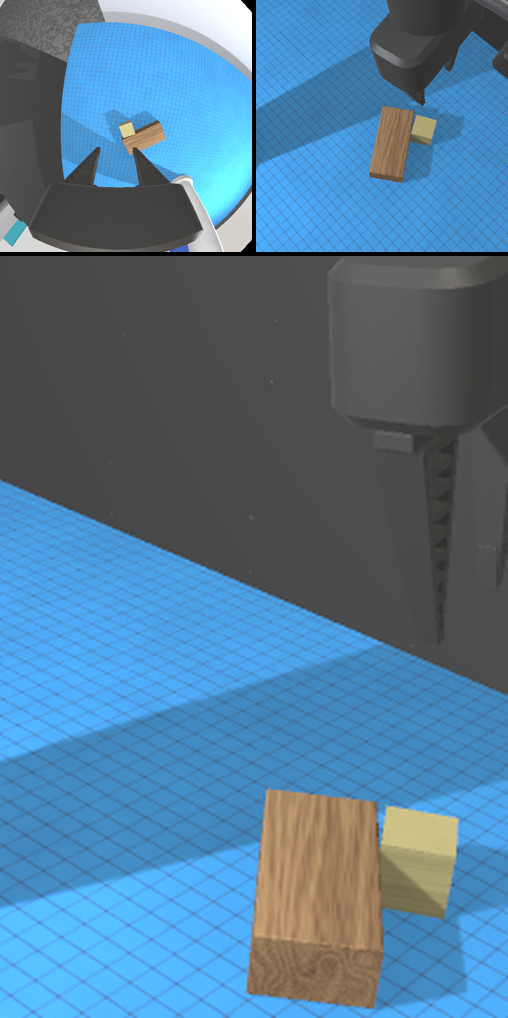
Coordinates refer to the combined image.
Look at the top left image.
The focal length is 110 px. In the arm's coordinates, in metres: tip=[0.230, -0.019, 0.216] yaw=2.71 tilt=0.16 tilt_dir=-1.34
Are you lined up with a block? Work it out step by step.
Block: pixel (126, 129)
Spot straight below the gripper: (121, 128)
Error right in the picture ≈ 0.014 m
Error up in the picture ≈ 0.009 m
Picture right, in the arm's axes = (cos(yaw), sin(yaw)) = (cos(2.71), sin(2.71)) = (-0.908, 0.418)
Picture up, in the arm's axes = (-sin(yaw), cos(yaw)) = (-0.418, -0.908)
Move = error right · picture right + error up · picture up = 0.014 · (-0.908, 0.418) + 0.009 · (-0.418, -0.908) = (-0.016, -0.002) m
Target = tip + move = (0.230, -0.019) + (-0.016, -0.002) = (0.214, -0.021) m
Length of the move = √((-0.016)² + (-0.002)²) = 0.016 m
Lined up (within 0.02 m)? 0.016 < 0.02, so yes
